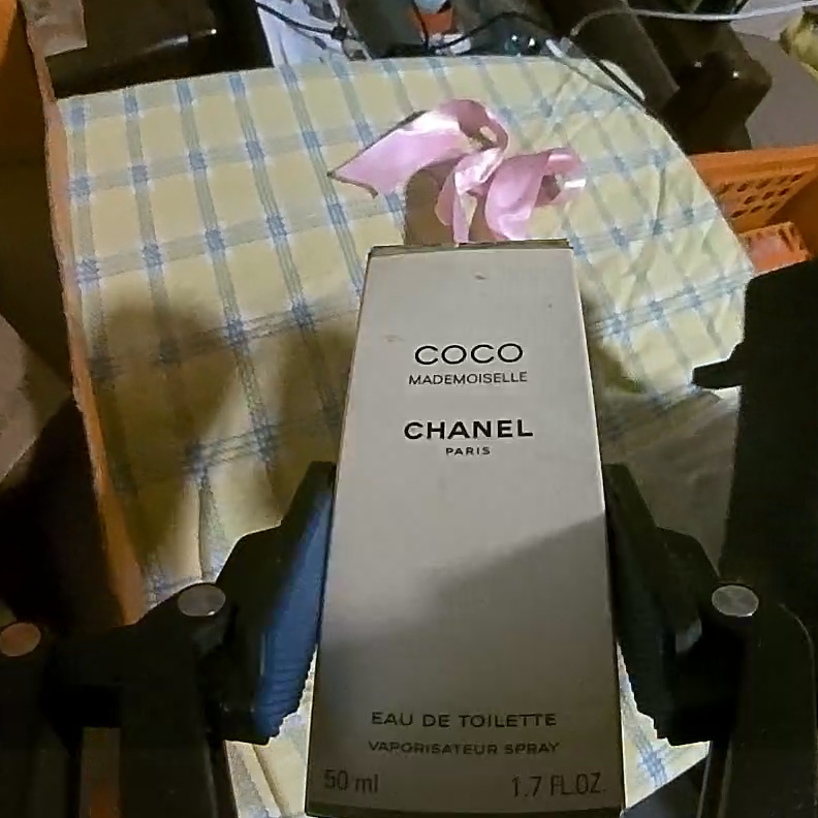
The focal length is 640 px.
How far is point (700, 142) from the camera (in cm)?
54.5
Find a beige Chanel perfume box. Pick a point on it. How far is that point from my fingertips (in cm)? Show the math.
Where the fingertips would meet: at (466, 482), depth ≈ 13.1 cm
Beige Chanel perfume box: at (468, 697), depth ≈ 8.4 cm
Ahead = object depth − fingertip depth = 8.4 − 13.1 = -4.7 cm
Right of the fingertips ≈ 0.0 cm
Down from the fingertips ≈ 2.2 cm
Total distance = √(ahead² + right² + down²) = √((-4.7)² + 0.0² + 2.2²) = 5.2 cm
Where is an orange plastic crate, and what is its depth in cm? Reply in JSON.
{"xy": [812, 189], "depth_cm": 52.2}
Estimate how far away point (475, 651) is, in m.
0.088
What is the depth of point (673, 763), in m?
0.209
